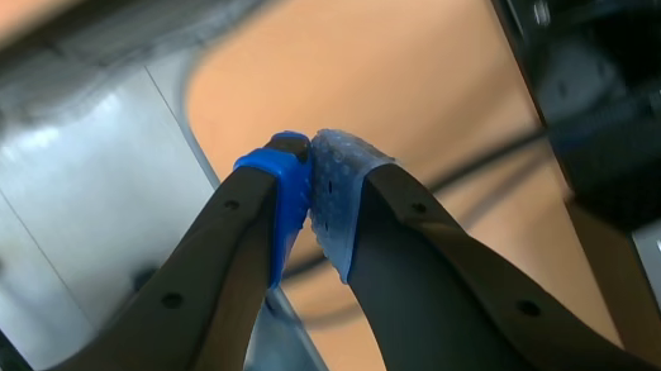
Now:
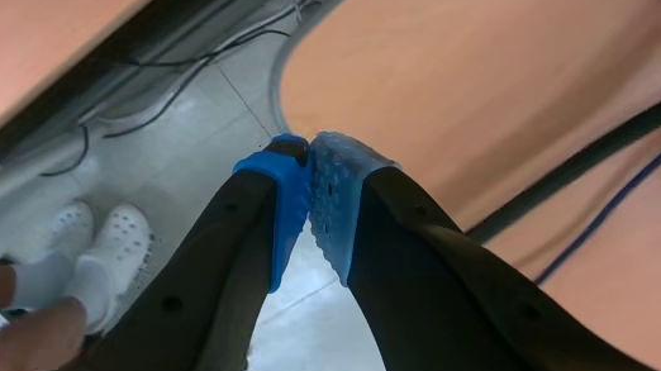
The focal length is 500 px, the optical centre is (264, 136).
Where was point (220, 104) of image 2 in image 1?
[144, 104]
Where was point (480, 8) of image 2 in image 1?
[371, 46]
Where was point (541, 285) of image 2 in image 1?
hidden
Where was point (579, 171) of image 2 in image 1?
[436, 194]
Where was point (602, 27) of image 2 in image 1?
[466, 75]
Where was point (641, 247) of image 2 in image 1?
hidden
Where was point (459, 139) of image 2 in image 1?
hidden
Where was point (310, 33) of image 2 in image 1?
[223, 48]
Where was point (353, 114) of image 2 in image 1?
[254, 125]
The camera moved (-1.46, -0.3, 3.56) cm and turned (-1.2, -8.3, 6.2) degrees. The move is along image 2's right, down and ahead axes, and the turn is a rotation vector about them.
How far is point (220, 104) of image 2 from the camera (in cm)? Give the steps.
In image 1: (144, 104)
Lens distortion: small
Without the rotation = (144, 104) rotated by (1.2, 8.3, -6.2) degrees = (215, 103)
Disparity in x = 215 - 220 = -5 px, too small to triangulate
Depth by eye ≈ 107.4 cm
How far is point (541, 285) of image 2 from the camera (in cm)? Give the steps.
In image 1: hidden, so can't triangulate
Depth by eye ≈ 35.0 cm
